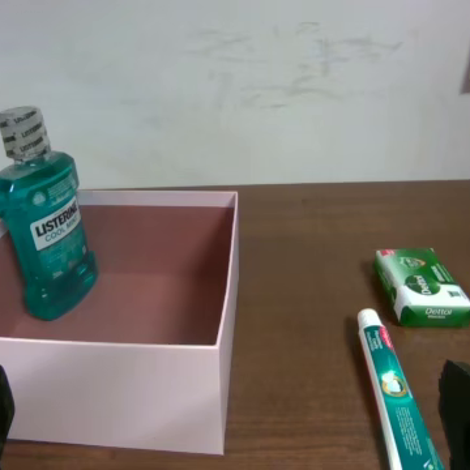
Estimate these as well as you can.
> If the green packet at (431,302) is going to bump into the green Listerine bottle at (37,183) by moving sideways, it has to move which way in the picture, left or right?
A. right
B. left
B. left
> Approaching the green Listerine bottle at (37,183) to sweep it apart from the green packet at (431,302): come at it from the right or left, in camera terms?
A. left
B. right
B. right
